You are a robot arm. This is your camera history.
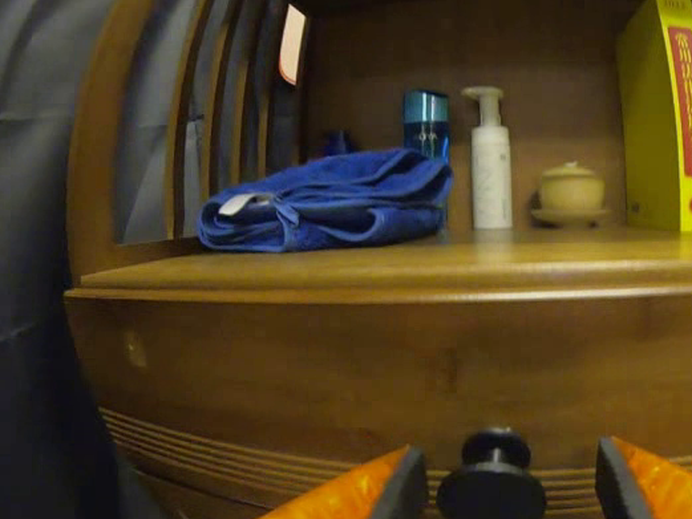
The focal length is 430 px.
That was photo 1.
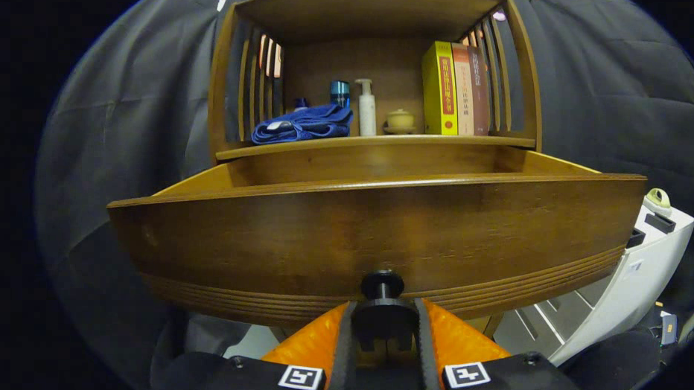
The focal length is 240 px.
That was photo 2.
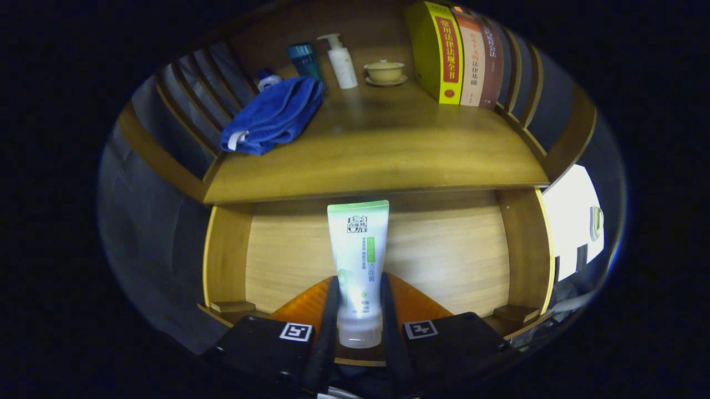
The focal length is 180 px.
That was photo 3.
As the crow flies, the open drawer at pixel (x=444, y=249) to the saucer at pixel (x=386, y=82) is 15.0 in.
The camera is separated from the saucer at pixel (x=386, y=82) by 11.2 in.
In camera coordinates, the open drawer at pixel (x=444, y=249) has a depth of 10.4 in.
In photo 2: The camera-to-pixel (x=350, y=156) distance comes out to 17.1 in.
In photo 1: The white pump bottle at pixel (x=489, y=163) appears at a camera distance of 17.8 in.
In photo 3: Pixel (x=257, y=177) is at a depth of 9.3 in.
